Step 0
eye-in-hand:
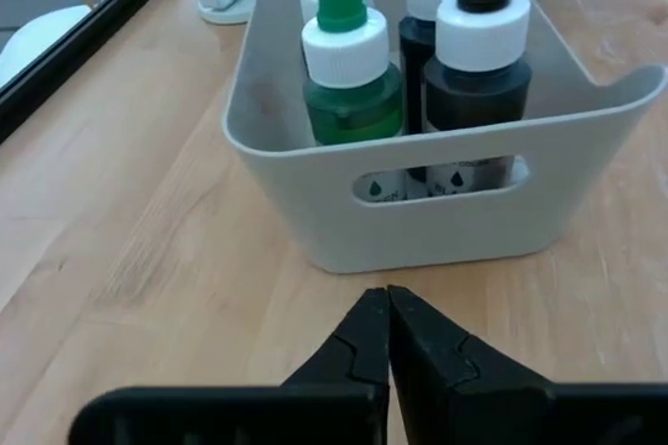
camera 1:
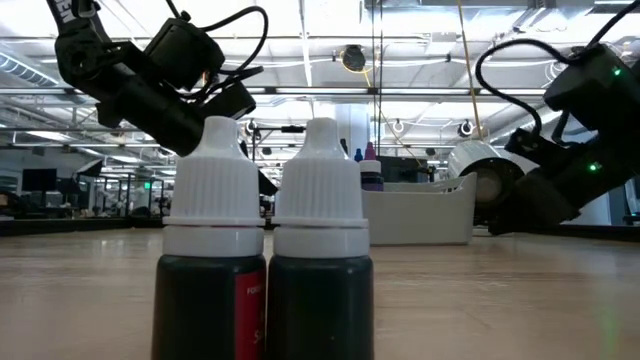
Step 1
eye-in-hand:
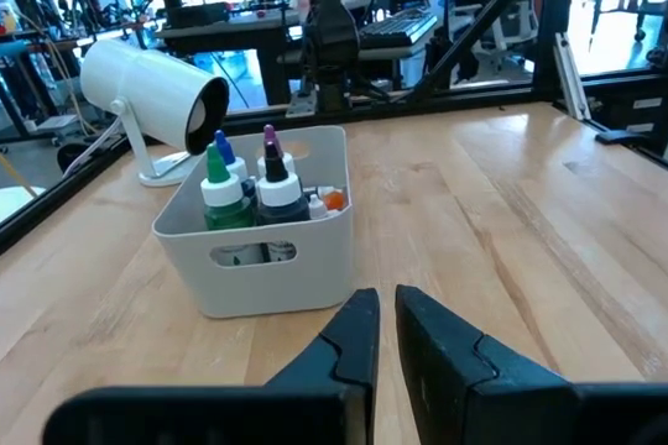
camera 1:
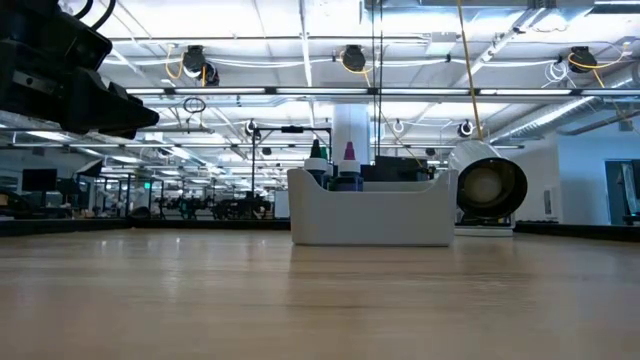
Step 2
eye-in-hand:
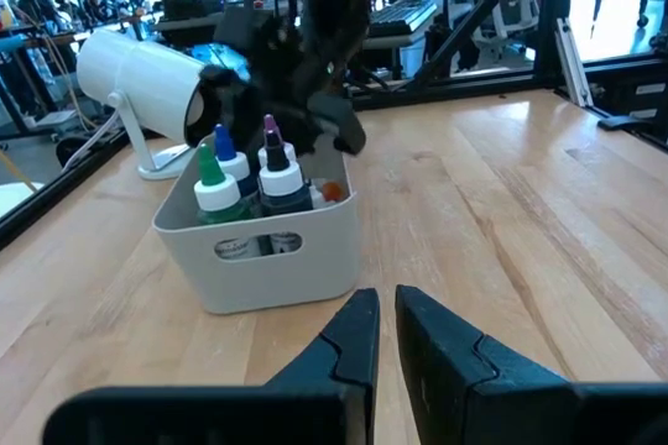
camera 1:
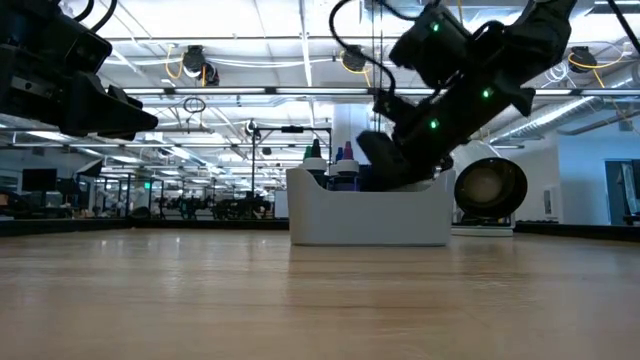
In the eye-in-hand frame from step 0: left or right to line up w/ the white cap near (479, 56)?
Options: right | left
right
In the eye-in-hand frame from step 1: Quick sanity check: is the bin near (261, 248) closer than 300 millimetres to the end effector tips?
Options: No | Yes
Yes
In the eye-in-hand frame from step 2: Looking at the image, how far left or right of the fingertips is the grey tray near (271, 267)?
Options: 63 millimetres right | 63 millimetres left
63 millimetres left
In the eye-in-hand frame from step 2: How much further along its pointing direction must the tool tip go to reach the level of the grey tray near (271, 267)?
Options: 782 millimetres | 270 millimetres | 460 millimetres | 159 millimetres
159 millimetres
